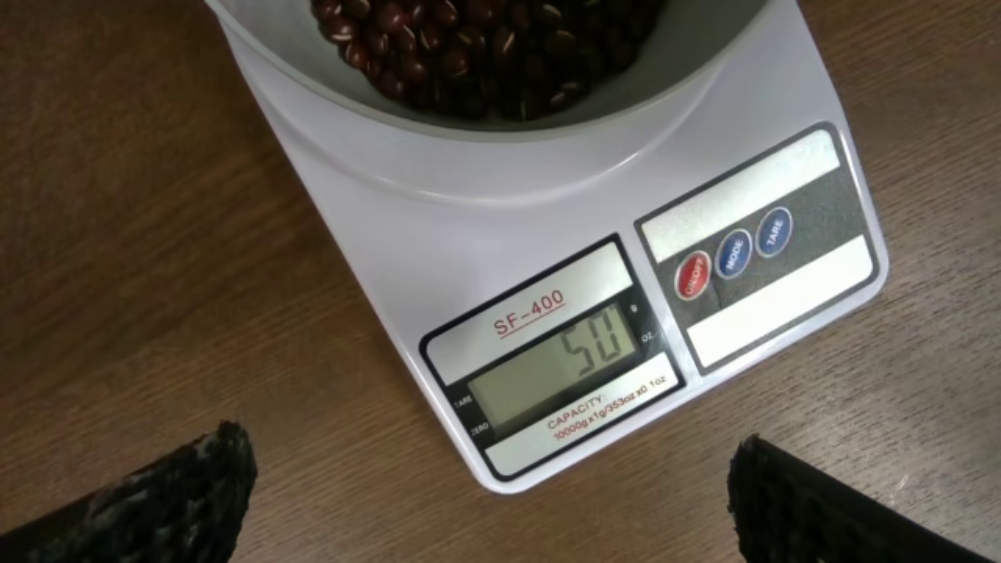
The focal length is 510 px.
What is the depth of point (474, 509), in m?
0.18
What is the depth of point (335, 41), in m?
0.12
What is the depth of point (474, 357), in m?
0.15
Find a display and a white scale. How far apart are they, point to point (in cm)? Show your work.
Display: pixel (579, 352), depth ≈ 15.7 cm
White scale: pixel (596, 265), depth ≈ 15.2 cm
Difference across the image ≈ 2.7 cm
Depth difference = 15.7 - 15.2 = 0.5 cm
Straight-line distance = √(difference across the image² + depth difference²) = √(2.7² + 0.5²) = 2.7 cm
